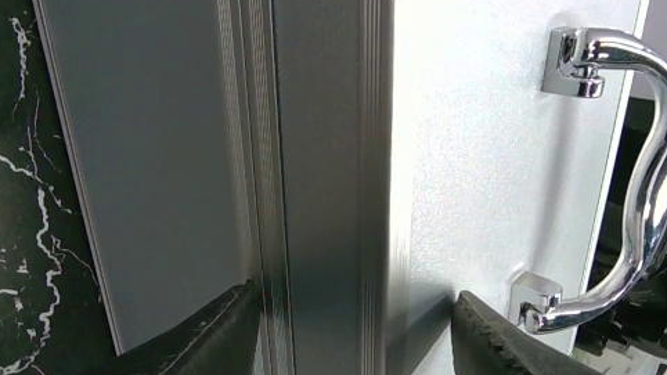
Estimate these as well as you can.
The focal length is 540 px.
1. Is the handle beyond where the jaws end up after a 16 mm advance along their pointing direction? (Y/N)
Y
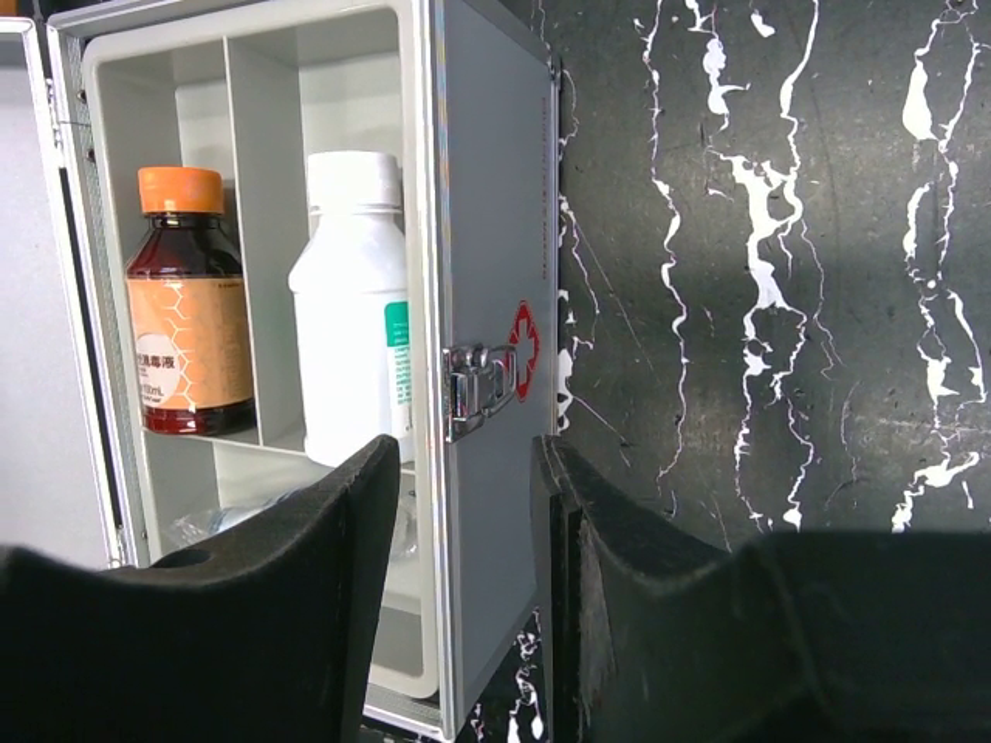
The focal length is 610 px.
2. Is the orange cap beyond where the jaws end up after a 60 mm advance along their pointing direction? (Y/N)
Y
